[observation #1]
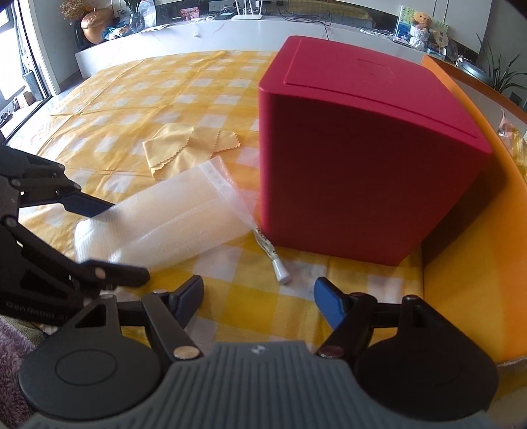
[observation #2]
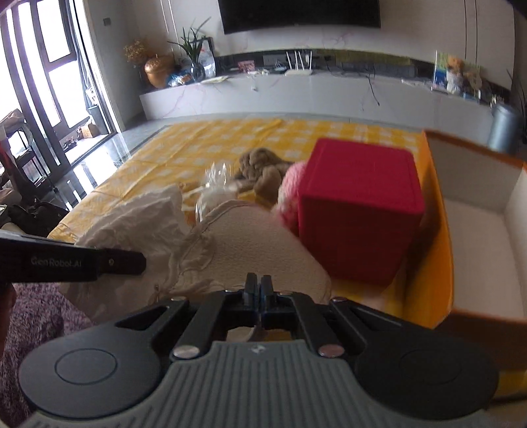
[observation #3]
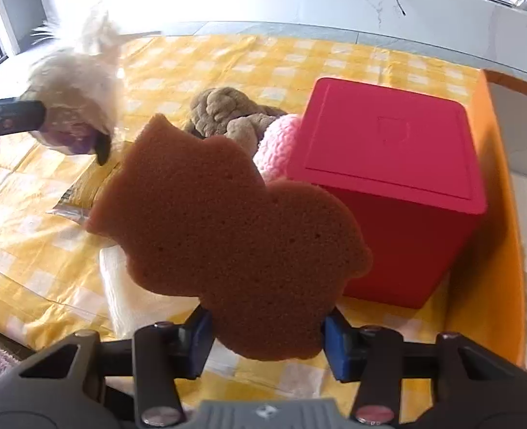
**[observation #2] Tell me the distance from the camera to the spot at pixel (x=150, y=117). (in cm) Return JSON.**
{"answer_cm": 230.0}

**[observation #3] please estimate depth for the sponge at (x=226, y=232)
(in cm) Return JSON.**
{"answer_cm": 11.8}

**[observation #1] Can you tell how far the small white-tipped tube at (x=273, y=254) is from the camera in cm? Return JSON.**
{"answer_cm": 17.2}

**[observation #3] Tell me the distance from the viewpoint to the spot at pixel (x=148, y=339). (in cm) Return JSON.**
{"answer_cm": 9.0}

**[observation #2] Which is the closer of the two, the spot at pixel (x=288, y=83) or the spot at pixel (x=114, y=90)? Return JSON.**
{"answer": "spot at pixel (x=288, y=83)"}

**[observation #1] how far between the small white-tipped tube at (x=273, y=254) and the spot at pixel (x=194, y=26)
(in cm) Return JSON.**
{"answer_cm": 180.1}

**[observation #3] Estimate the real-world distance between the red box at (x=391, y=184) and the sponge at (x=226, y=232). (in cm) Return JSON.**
{"answer_cm": 11.2}

